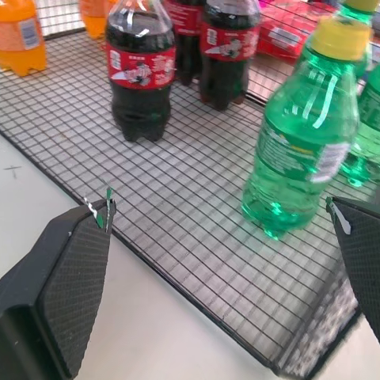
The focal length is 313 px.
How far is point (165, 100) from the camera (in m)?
0.307
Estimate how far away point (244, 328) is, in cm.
21.7
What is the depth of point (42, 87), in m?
0.388
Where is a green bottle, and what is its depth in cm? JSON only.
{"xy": [306, 135], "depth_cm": 18.7}
